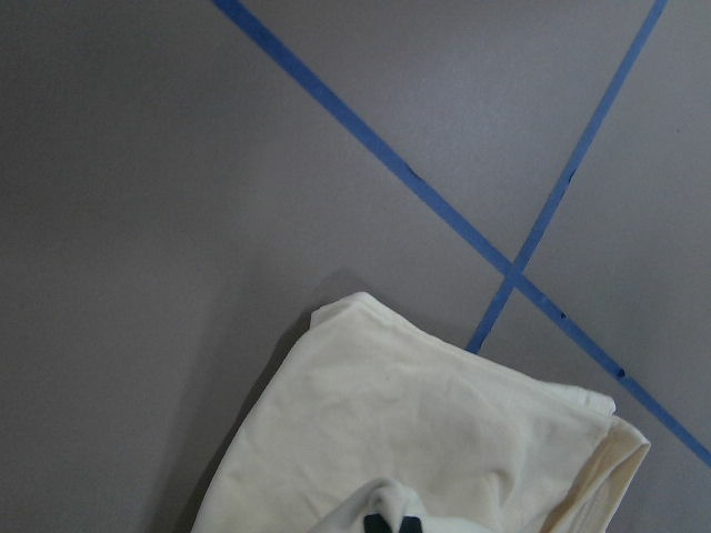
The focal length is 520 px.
farther from lens, pixel (546, 271) or pixel (330, 227): Pixel (546, 271).
more distant: pixel (369, 84) or pixel (91, 231): Pixel (369, 84).
pixel (577, 411) z-depth: 33 centimetres.
pixel (369, 84) → pixel (593, 409) length: 25 centimetres.
3D distance between pixel (634, 84) and pixel (330, 227): 27 centimetres.
camera depth of pixel (593, 409): 34 centimetres.
pixel (546, 271) to pixel (577, 411) straight line: 9 centimetres.
